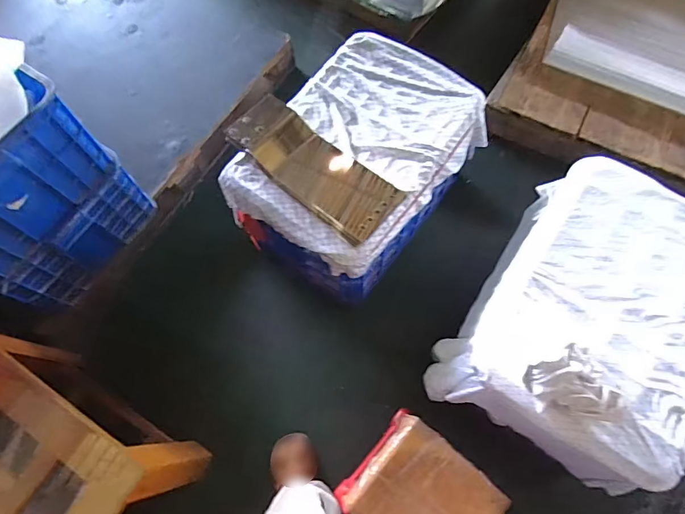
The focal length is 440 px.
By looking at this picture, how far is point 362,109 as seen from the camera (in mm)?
1102

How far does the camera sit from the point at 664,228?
0.948 metres

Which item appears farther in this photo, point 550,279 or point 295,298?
point 295,298

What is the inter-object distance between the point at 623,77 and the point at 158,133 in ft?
4.752

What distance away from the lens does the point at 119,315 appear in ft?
3.958

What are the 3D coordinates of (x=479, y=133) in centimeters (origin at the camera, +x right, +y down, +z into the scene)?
(36.6, -33.0, 117.0)

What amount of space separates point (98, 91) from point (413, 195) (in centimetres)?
102.1

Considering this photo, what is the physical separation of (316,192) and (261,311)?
1.721 ft

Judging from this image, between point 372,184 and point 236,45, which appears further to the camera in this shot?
point 236,45

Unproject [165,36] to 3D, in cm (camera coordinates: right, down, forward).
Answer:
(-62.1, -77.3, 153.5)

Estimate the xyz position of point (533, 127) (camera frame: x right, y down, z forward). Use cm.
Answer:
(59.1, -40.2, 135.7)

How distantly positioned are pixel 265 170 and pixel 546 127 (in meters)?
0.887

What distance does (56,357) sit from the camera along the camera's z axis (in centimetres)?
110.4

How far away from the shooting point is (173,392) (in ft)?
4.223

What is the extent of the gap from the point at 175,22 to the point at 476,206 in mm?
1236

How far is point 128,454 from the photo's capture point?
770mm

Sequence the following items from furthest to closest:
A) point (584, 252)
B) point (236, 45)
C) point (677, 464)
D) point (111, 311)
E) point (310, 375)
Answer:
point (236, 45)
point (310, 375)
point (111, 311)
point (584, 252)
point (677, 464)

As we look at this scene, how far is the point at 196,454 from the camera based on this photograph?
1.041m

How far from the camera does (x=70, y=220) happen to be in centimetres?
100.8

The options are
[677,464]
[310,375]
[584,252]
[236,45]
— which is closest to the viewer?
[677,464]

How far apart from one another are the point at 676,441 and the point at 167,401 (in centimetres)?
121.8

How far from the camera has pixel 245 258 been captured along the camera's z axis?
52.41 inches

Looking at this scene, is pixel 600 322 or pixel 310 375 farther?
pixel 310 375
